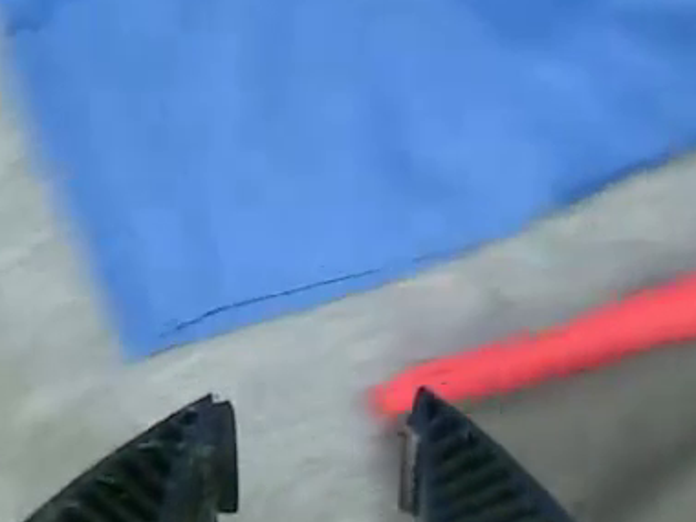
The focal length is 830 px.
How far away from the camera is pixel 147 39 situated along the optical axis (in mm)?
199

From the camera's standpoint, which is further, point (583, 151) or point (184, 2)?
point (583, 151)

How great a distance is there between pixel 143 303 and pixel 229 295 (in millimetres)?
24

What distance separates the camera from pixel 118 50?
199 mm

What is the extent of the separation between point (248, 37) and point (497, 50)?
62mm

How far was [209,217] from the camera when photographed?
21.9 centimetres

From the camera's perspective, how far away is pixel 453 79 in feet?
0.710

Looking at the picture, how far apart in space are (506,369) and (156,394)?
0.101 m

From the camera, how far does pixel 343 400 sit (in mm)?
250

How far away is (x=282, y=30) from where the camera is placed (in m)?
0.204

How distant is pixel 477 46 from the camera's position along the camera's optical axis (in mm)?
214

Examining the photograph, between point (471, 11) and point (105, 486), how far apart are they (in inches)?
5.90

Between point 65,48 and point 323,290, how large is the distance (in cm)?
9.2

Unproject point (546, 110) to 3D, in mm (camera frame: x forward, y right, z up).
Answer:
(225, 51, 39)

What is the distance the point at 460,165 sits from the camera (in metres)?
0.226

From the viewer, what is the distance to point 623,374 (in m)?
0.239

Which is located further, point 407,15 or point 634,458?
point 634,458

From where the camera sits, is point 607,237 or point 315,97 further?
point 607,237

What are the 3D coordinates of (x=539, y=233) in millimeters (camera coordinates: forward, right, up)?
(240, 54, 7)

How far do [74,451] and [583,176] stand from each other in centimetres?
16.5

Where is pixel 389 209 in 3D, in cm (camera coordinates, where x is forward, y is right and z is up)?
(22.8, 1.1, 1.4)
